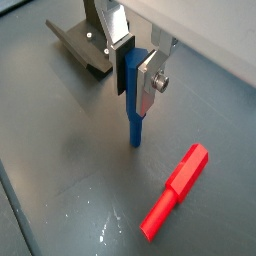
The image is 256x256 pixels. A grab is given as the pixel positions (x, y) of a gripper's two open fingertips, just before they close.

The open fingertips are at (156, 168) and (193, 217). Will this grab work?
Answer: Yes

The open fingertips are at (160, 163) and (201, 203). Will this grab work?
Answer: Yes

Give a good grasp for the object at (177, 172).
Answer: [[158, 173], [190, 211]]

